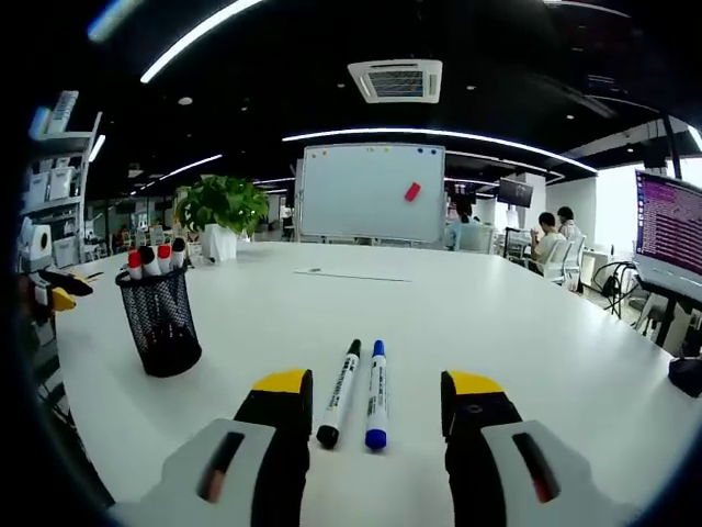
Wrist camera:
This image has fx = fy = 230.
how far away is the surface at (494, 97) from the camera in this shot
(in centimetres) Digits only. 222.0
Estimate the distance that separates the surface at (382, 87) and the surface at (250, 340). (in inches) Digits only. 112.7
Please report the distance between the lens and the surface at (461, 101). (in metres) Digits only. 2.547
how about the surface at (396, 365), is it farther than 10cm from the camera Yep.
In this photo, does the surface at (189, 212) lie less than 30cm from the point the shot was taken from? Nope.
